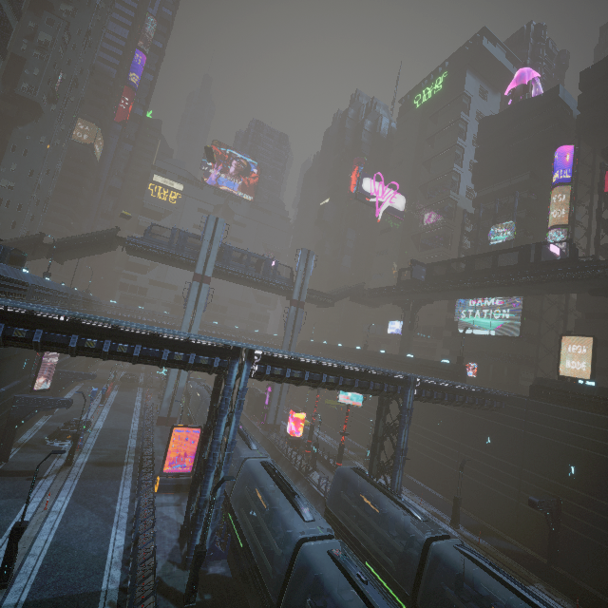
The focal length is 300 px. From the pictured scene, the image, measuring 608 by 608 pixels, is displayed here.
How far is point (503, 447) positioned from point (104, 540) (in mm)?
32111

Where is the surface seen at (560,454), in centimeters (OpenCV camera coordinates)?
(2095, 1232, 2488)

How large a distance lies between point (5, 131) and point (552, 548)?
89665mm

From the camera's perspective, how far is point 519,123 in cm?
4788

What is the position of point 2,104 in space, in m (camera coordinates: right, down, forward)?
(-48.00, -31.67, 48.38)

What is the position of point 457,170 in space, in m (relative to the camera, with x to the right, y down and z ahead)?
(31.51, -27.41, 62.44)

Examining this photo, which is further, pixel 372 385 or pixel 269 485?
pixel 372 385

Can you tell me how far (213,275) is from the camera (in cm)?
4459

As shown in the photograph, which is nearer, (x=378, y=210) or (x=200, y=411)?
(x=200, y=411)

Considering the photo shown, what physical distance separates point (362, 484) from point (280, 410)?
77.2 feet

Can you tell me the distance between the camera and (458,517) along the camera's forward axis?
26.1 meters

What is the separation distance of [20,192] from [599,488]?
259 feet

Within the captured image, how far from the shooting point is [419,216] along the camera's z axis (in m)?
68.1

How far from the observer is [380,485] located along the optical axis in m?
19.1

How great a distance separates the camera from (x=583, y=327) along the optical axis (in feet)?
111

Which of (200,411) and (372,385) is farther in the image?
(200,411)

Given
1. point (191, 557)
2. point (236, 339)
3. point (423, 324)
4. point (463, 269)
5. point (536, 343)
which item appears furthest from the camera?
point (236, 339)

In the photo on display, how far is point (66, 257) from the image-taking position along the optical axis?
37.0 metres

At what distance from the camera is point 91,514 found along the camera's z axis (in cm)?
1895

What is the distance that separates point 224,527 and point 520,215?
52.0 m

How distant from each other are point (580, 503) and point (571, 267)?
19.3 meters

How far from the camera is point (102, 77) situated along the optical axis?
78000 millimetres

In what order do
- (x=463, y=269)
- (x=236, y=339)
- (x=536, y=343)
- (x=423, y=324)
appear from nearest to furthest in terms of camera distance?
(x=536, y=343)
(x=463, y=269)
(x=423, y=324)
(x=236, y=339)
